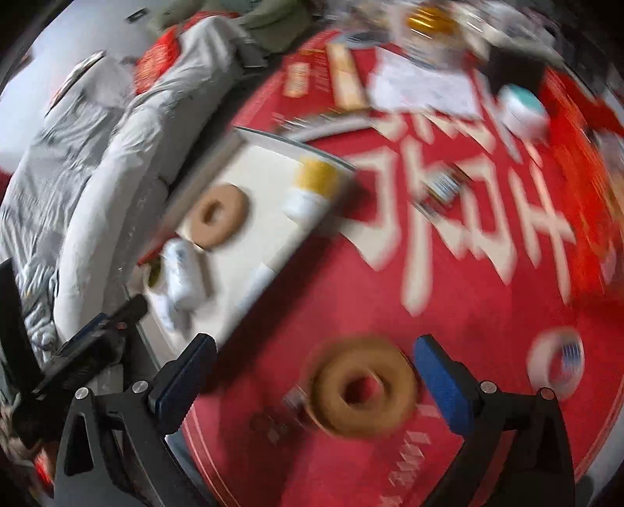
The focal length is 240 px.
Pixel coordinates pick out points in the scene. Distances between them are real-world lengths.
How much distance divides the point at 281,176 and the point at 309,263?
11.6cm

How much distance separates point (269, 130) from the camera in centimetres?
27.5

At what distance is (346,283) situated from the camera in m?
0.208

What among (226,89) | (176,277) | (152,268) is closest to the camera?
(176,277)

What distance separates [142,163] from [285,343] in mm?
895

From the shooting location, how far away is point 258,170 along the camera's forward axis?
283mm

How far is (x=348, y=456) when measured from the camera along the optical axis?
0.524 ft

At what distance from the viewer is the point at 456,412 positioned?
0.062m

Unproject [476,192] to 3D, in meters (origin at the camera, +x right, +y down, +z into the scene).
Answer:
(0.159, -0.073, 0.190)

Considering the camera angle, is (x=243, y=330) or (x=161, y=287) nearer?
(x=243, y=330)

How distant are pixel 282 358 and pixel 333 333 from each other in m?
0.053

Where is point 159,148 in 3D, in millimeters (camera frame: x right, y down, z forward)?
(-614, -471, 721)

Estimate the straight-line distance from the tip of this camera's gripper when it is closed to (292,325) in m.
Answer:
0.087

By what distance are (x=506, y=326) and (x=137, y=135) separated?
3.668 ft

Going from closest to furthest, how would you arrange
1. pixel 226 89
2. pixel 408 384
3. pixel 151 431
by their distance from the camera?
1. pixel 151 431
2. pixel 408 384
3. pixel 226 89

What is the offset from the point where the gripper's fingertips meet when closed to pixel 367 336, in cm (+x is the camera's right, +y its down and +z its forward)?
(3.9, 1.6, 4.5)

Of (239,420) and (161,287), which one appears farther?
(161,287)

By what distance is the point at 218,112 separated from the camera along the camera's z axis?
1160 mm

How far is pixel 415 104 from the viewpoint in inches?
9.37

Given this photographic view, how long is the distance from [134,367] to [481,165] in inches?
51.28

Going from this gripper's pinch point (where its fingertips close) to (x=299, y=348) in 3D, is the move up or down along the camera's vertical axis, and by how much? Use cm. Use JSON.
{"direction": "down", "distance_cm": 3.5}

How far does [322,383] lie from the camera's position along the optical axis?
17.3 cm

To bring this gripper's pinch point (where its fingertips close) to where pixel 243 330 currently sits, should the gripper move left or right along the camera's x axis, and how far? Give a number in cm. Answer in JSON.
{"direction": "left", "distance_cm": 6.7}

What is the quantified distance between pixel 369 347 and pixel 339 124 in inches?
9.75

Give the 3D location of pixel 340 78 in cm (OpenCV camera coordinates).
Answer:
(3.8, -27.6, 27.1)

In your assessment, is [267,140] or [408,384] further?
[267,140]

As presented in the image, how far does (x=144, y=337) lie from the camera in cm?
23.1
